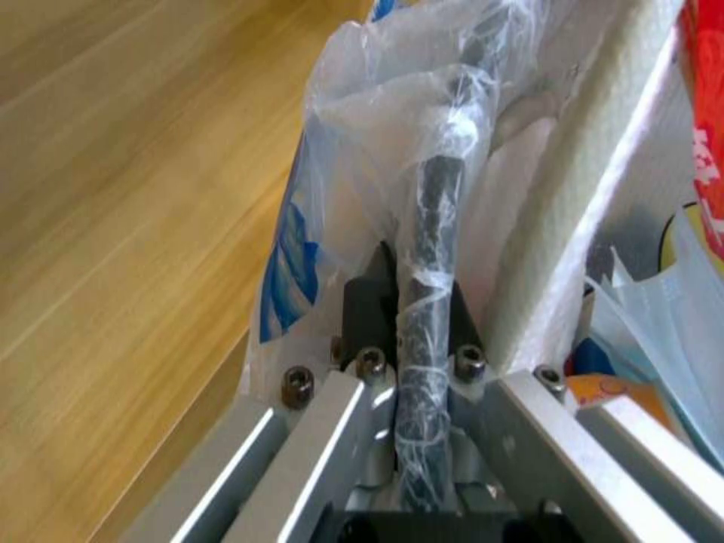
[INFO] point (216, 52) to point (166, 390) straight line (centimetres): 29
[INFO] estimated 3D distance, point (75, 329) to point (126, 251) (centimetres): 6
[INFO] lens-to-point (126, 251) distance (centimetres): 31
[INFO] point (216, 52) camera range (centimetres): 42
